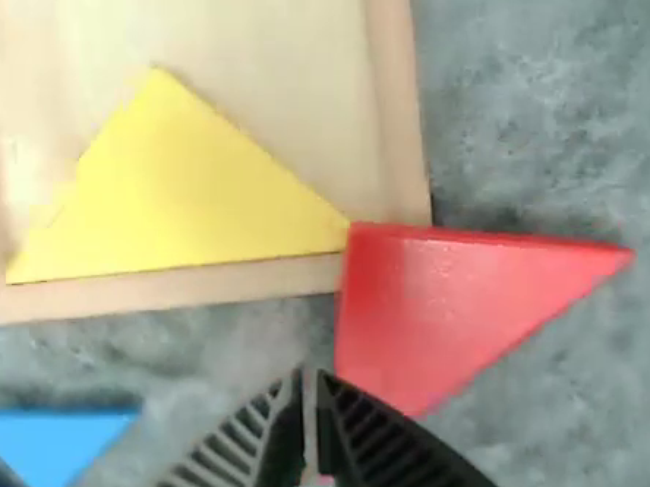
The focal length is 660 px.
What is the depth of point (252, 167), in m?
0.154
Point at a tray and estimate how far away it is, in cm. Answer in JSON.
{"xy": [388, 79], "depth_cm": 14.5}
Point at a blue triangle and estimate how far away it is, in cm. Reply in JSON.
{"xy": [53, 443], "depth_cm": 17.1}
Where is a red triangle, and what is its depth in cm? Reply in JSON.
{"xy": [456, 306], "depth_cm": 14.9}
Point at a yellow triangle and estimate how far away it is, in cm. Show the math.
Location: (177, 196)
Opposite edges: (159, 70), (179, 266)
Span in pixels = √((179 − 159)² + (266 − 70)²) = 197 px
Physical span ≈ 4.5 cm
Depth = focal length × physical span / span in pixels = 660 × 4.5 / 197 = 15.1 cm
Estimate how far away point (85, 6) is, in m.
0.150
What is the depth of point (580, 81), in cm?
14.5
